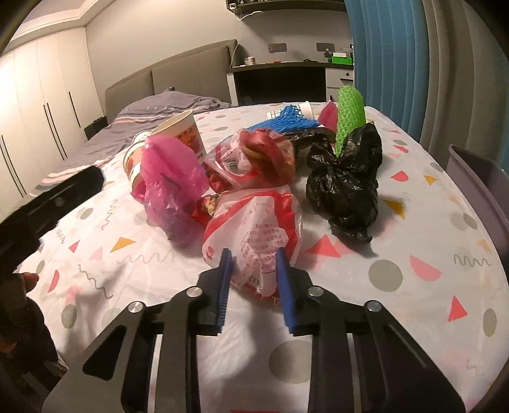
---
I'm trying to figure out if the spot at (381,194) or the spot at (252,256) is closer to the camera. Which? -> spot at (252,256)
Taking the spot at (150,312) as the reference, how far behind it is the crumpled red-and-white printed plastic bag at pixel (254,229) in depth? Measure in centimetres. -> 5.3
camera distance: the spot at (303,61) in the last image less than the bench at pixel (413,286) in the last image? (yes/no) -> no
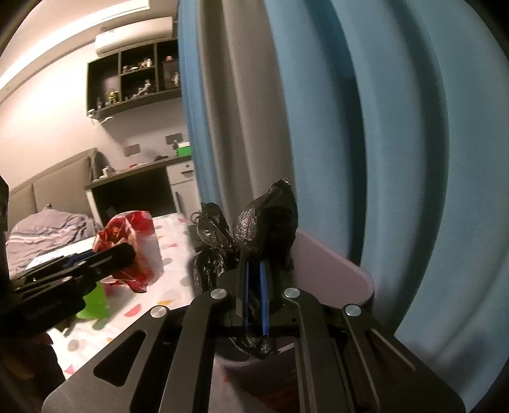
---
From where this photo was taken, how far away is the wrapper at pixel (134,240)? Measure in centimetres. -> 14.1
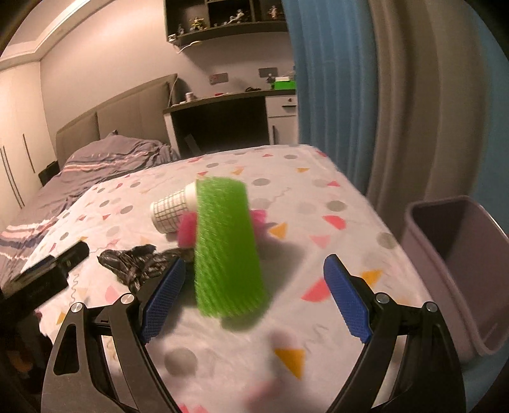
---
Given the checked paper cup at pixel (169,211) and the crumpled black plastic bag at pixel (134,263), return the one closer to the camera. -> crumpled black plastic bag
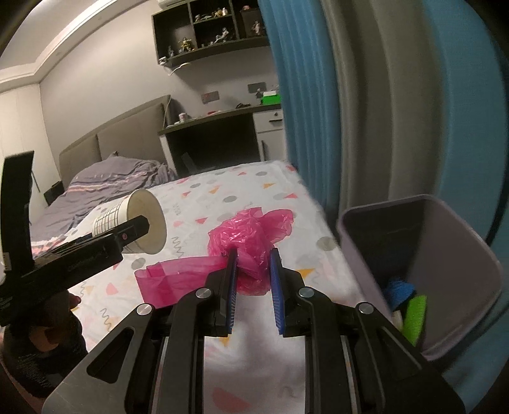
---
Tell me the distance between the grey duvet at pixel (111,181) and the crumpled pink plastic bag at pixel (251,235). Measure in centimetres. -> 173.4
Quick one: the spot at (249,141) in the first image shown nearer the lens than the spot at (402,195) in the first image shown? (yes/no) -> yes
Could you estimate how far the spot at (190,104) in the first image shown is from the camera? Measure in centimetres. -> 143.3
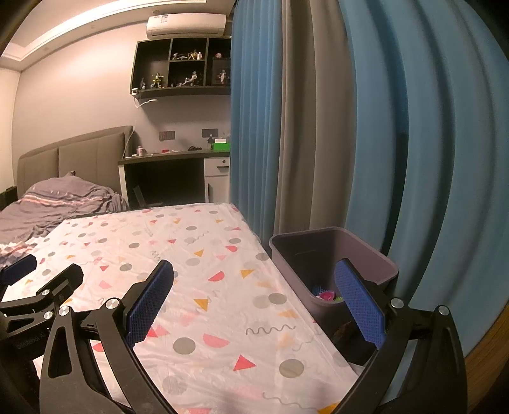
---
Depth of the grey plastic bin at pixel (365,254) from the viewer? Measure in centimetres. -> 40.8
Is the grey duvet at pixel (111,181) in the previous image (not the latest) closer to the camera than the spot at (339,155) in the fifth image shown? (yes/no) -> no
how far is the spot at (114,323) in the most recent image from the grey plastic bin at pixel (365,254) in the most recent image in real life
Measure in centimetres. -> 48.5
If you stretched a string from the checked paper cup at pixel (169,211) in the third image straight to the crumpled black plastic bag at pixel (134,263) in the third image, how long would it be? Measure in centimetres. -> 8.7
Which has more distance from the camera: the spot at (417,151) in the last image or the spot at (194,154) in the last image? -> spot at (194,154) in the last image
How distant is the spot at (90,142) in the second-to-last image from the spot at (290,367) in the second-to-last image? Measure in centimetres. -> 249.3
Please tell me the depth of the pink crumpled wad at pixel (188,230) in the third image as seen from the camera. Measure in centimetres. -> 17.8
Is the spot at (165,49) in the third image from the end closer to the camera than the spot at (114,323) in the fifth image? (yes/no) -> no
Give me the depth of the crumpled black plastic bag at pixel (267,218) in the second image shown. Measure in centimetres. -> 11.4
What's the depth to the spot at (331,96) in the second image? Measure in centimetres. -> 22.5
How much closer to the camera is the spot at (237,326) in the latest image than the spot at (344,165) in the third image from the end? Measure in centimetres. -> 39.0
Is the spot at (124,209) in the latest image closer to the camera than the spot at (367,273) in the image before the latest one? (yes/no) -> no
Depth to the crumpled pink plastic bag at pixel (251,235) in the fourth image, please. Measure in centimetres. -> 12.3
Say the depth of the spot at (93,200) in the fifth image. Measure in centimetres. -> 116.1
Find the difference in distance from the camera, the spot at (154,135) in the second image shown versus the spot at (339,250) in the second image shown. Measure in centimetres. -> 141.6
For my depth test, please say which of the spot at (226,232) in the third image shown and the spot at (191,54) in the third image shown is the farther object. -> spot at (191,54) in the third image shown
